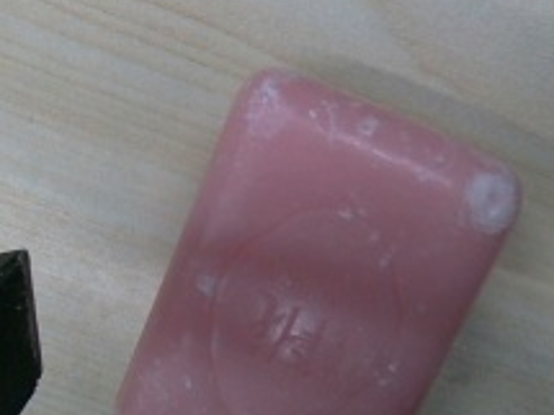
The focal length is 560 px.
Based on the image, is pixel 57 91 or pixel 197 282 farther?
pixel 57 91

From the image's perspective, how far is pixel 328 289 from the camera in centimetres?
9.6

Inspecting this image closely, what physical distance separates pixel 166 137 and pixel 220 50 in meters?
0.023

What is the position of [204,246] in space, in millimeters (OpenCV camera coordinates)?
(-13, 7, 98)

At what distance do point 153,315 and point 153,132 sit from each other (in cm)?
4.4

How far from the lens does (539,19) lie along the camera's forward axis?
0.386ft

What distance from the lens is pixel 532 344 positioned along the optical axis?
12.4 centimetres

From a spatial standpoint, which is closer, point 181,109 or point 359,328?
point 359,328

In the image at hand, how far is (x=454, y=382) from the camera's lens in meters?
0.126

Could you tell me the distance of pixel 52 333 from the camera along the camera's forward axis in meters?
0.134

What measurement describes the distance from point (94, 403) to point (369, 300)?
0.079 meters

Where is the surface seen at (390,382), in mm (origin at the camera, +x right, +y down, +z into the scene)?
(20, 31, 98)

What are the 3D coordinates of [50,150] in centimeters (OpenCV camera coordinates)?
(-5.3, -1.3, 12.9)

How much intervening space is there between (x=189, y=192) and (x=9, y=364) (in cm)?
5.8

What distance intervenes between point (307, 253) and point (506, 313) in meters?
0.055

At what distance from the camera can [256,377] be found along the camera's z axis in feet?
0.325

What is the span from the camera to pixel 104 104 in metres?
0.127

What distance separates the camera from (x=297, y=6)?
0.122m

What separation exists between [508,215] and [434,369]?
0.099 ft

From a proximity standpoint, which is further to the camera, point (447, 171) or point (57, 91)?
point (57, 91)

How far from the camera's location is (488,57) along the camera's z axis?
0.391 feet
